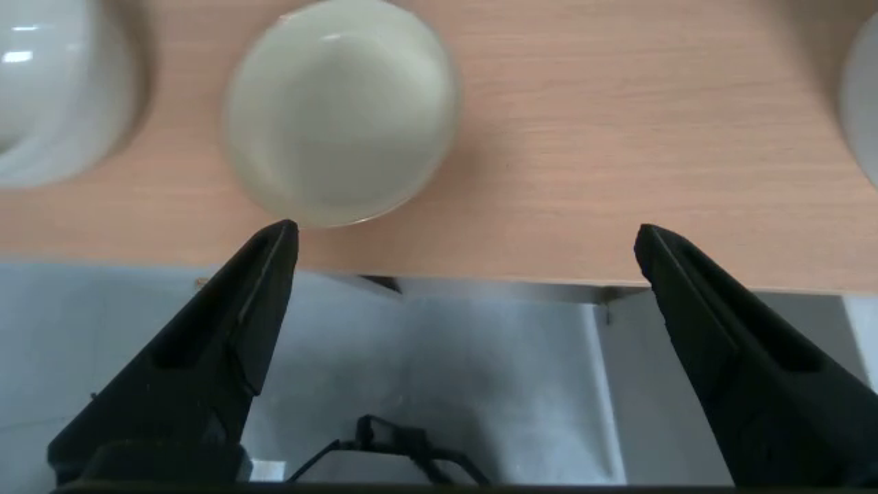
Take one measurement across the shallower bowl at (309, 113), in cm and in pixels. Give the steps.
Physical size ≈ 14.7 cm
Edges: (224, 113), (457, 113)
Size in pixels = 457 − 224 = 233 px
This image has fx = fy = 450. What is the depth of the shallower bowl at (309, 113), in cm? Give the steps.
Distance = focal length × physical size / size in pixels = 450 × 14.7 / 233 = 28.4 cm
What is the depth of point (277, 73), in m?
0.293
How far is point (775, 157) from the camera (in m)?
0.257
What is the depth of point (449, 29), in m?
0.296
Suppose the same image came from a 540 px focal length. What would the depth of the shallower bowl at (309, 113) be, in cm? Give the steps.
Distance = focal length × physical size / size in pixels = 540 × 14.7 / 233 = 34.1 cm
